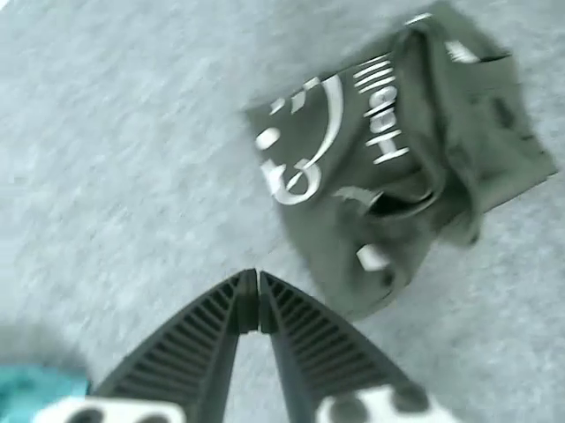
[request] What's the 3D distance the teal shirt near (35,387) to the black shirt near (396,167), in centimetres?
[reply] About 29 cm apart.
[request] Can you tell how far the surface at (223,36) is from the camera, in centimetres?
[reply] Close to 30 cm.
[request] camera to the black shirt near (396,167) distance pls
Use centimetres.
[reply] The depth is 26 cm.
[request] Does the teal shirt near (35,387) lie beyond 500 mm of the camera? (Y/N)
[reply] N
